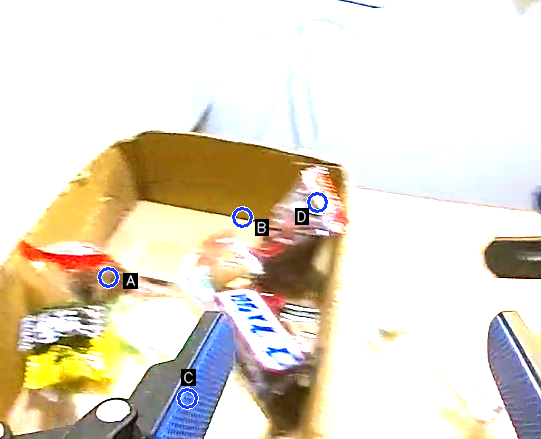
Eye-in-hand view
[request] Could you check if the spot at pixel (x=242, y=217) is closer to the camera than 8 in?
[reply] nope
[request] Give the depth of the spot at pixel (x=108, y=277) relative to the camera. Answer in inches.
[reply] 9.0 in
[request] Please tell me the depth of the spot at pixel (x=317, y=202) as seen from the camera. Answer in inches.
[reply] 10.5 in
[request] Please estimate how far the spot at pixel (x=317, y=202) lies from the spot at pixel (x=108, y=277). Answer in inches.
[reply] 4.9 in
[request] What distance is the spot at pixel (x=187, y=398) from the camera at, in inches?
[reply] 3.6 in
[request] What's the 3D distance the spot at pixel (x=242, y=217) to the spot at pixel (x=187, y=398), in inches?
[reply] 10.1 in
